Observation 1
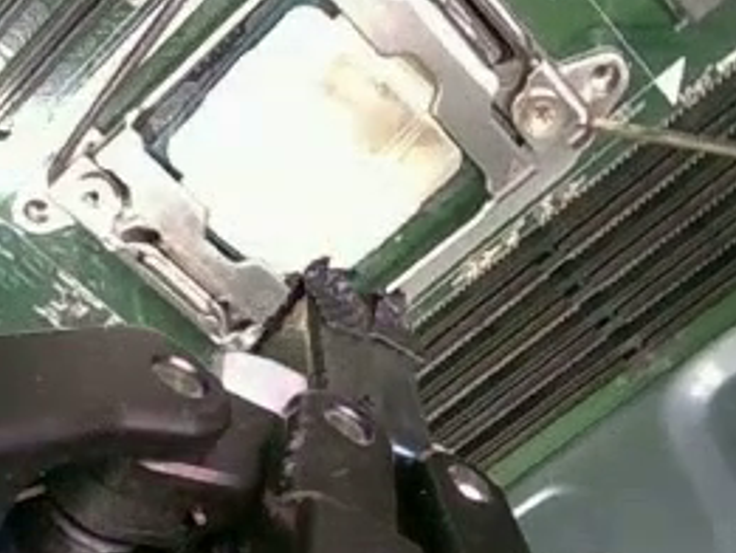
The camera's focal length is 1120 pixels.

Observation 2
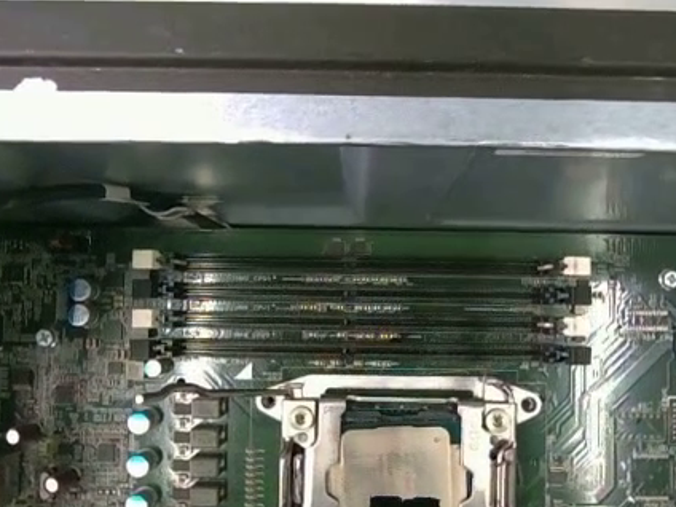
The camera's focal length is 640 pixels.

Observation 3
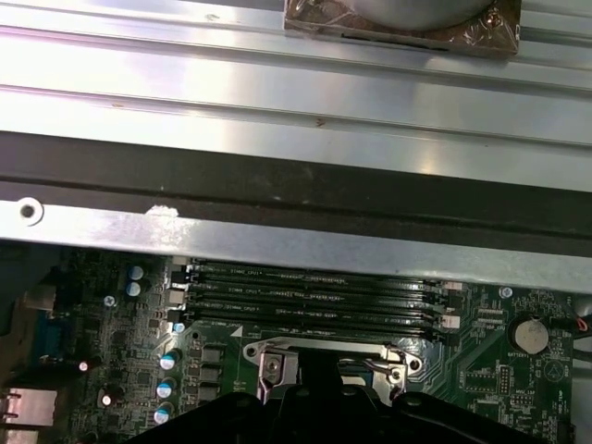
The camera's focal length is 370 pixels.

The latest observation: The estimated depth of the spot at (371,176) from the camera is 6.4 cm.
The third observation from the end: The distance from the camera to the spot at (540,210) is 22.5 cm.
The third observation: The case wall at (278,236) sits 6.4 cm from the camera.
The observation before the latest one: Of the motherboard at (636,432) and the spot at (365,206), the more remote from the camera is the motherboard at (636,432).
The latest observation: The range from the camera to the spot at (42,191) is 6.3 cm.
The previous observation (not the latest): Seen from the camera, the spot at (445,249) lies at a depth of 22.9 cm.
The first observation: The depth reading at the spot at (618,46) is 21.3 cm.
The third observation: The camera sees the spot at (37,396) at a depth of 17.3 cm.
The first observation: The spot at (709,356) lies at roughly 24.3 cm from the camera.
